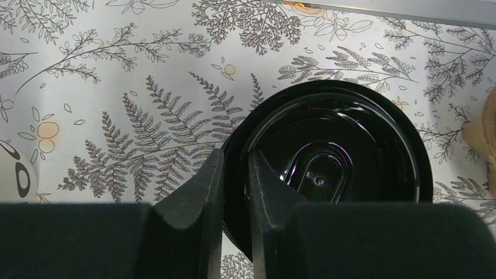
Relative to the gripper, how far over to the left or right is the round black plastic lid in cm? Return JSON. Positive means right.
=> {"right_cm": 4.7}
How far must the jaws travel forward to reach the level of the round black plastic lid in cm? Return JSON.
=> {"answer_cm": 0.9}
